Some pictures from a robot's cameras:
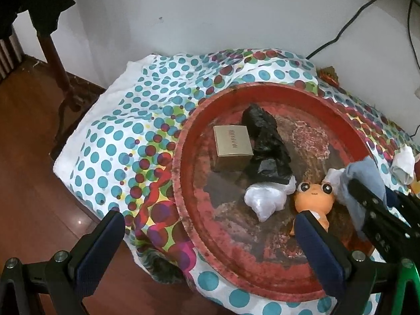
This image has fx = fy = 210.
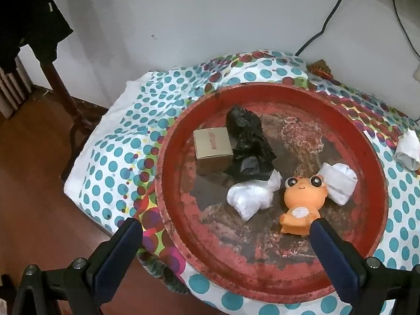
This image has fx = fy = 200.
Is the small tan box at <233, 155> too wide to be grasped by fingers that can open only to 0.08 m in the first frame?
No.
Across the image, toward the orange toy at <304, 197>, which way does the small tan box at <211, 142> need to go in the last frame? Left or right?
Right.
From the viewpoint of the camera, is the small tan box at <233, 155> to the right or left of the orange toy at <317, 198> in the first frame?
Left.
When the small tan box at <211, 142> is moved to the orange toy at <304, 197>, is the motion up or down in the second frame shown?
Down.
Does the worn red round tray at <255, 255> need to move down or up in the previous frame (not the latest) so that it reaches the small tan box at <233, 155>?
Up.
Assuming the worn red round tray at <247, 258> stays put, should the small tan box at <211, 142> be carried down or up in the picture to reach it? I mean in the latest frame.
Down.
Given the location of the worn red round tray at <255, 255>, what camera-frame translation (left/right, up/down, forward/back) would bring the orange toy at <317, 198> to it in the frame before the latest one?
0.074 m left / 0.068 m down / 0.001 m forward.
